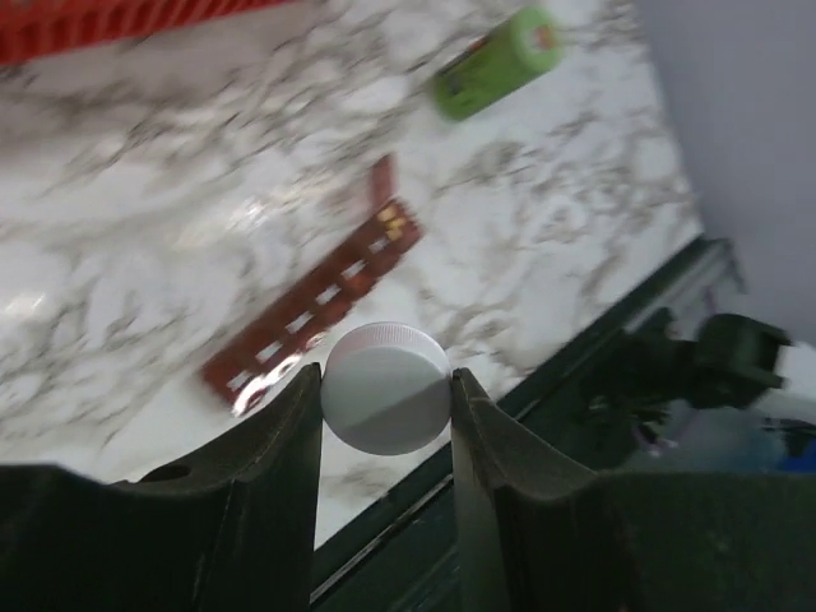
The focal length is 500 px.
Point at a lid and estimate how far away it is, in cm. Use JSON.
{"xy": [386, 379], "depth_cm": 13.7}
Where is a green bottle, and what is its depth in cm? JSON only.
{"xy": [523, 50], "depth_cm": 36.7}
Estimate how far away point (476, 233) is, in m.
0.477
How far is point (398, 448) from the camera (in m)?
0.146
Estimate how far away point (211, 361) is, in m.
0.331
